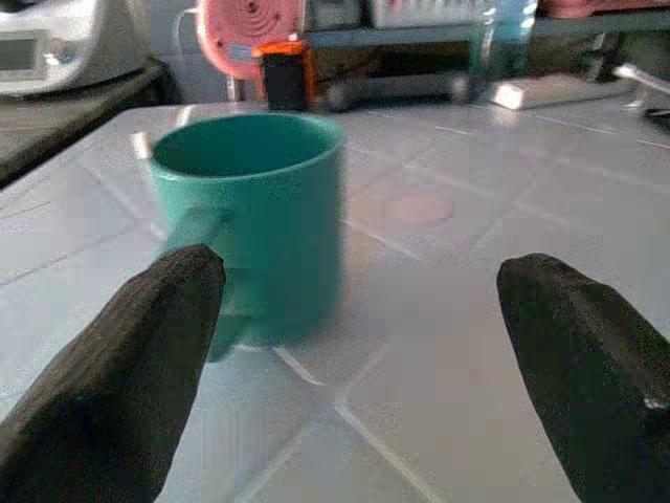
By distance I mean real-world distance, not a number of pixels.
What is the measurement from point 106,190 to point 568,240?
1.227 ft

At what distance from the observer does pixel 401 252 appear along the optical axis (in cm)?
27.0

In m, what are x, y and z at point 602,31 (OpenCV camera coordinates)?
(0.373, -0.297, 0.591)

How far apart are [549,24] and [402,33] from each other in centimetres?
19.8

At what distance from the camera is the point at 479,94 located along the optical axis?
1.772ft

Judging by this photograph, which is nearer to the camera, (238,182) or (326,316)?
(238,182)

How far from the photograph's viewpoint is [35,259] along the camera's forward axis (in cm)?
28.5

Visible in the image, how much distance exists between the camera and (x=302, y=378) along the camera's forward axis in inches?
7.49

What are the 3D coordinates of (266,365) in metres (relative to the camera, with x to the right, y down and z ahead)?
(-0.032, 0.055, 0.197)

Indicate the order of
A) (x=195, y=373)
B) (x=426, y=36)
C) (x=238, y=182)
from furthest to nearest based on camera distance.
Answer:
1. (x=426, y=36)
2. (x=238, y=182)
3. (x=195, y=373)

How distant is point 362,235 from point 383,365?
11.4cm

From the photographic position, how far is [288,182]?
0.492 ft

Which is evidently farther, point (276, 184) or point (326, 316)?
point (326, 316)

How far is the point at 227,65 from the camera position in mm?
551

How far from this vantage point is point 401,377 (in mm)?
188

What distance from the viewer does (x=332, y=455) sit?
16.0 centimetres

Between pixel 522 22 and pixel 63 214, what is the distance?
55.5 centimetres

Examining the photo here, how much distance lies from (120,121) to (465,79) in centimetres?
45.5

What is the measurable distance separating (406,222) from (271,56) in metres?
0.301

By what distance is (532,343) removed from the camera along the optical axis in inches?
3.41

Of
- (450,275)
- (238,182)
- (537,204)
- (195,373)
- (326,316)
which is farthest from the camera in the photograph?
(537,204)

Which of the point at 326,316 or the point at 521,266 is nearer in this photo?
the point at 521,266

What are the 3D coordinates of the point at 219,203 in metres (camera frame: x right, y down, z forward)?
(-0.040, -0.015, 0.148)
